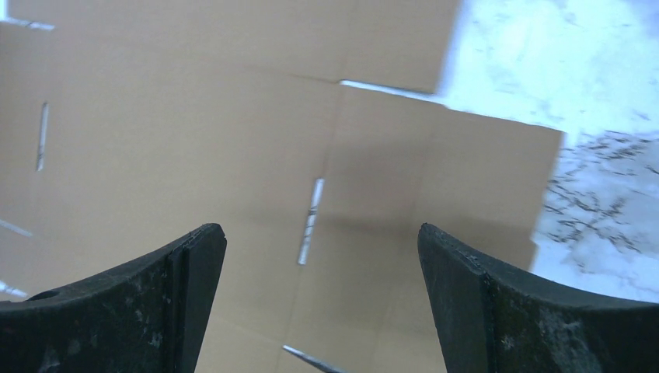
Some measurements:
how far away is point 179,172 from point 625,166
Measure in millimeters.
Close to 275 mm.
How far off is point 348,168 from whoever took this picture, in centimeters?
Point 348,168 sits about 21.2 cm away.
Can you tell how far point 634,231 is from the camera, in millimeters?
It's roughly 171 mm from the lens.
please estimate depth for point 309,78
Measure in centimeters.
I'd estimate 21.5 cm.
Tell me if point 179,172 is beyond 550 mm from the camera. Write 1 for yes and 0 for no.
0
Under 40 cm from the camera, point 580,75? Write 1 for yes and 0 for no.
1
